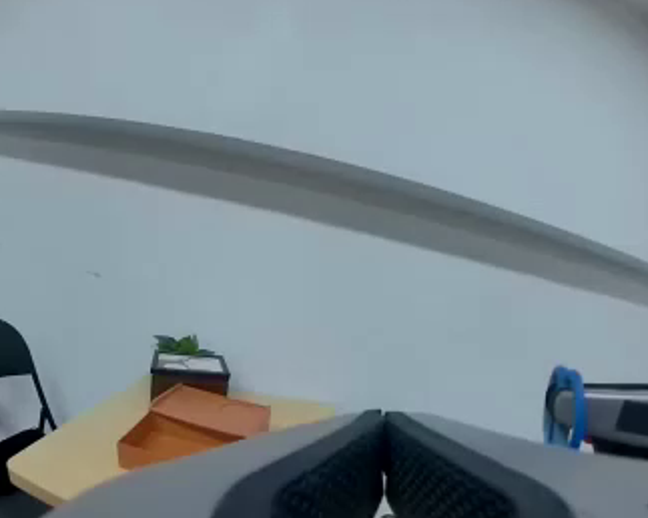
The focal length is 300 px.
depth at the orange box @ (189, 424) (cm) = 61.7
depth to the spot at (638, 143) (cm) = 92.2
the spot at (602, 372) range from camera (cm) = 99.9
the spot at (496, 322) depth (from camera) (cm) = 101.5
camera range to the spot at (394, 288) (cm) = 102.2
